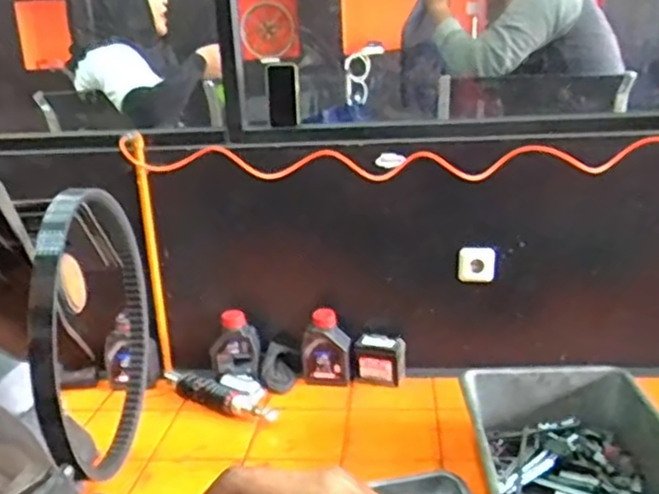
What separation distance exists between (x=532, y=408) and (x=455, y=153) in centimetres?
59.7

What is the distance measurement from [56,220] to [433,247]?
1.12 meters

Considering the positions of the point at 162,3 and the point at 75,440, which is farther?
the point at 162,3

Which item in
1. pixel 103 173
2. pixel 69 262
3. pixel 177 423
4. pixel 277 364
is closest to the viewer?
pixel 69 262

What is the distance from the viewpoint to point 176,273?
1.73 m

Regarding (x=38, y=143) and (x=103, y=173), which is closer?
(x=38, y=143)

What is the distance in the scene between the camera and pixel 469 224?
4.997 ft

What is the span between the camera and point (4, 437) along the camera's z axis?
62.2cm

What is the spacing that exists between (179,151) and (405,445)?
862 millimetres

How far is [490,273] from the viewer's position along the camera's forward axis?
1605 mm

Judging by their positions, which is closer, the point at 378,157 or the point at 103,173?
the point at 378,157

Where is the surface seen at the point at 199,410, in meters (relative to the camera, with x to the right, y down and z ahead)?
(-0.298, 0.378, 1.521)

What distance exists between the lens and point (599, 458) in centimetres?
126.1

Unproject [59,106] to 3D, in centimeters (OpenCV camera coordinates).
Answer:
(-74.2, -38.5, 184.0)

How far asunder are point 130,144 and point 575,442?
3.706 ft

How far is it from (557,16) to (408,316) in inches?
33.90

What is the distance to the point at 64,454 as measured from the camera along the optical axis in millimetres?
566

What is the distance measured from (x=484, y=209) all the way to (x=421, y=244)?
0.18m

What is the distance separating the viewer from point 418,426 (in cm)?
149.2

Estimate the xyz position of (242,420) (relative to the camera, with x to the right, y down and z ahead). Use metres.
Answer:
(-0.193, 0.386, 1.468)

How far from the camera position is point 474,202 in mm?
1480

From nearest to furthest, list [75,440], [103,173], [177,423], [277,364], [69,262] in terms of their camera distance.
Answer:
[69,262] → [75,440] → [177,423] → [277,364] → [103,173]

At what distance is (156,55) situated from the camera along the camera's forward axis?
1863 mm
